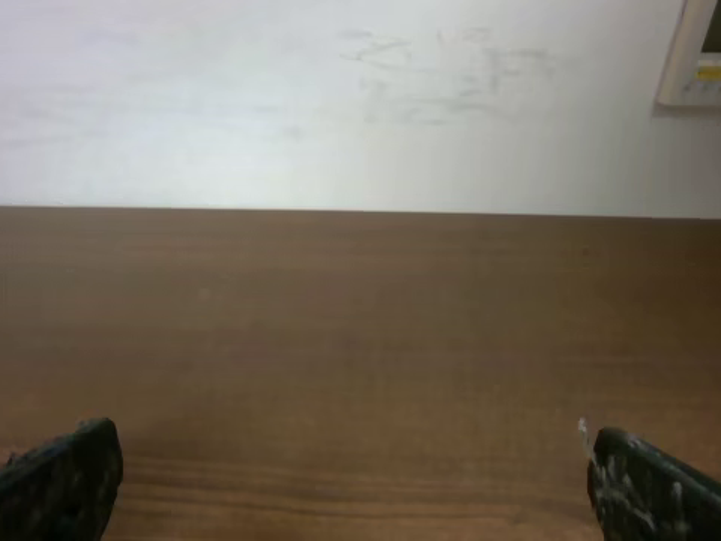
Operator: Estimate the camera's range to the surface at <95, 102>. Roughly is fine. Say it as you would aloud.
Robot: twenty-two inches
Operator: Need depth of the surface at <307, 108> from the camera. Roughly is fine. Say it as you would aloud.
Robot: twenty-two inches
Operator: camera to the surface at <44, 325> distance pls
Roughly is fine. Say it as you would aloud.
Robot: sixteen inches
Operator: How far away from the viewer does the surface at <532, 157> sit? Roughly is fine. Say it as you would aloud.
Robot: twenty-three inches
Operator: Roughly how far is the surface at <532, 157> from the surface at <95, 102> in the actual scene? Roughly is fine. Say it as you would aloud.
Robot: twenty-one inches
